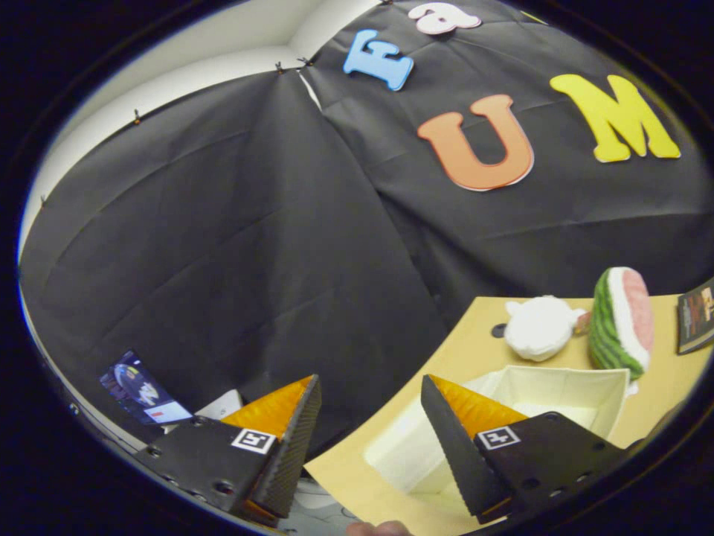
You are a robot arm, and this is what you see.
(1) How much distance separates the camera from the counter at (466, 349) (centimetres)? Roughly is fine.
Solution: 56cm
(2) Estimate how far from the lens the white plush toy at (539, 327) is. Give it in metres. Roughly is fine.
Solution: 0.36m
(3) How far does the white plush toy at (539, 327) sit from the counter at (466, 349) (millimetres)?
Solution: 240mm
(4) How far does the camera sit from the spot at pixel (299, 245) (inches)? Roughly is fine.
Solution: 31in
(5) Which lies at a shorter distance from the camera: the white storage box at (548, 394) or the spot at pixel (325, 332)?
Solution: the white storage box at (548, 394)
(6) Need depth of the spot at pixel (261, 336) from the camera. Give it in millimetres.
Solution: 756mm
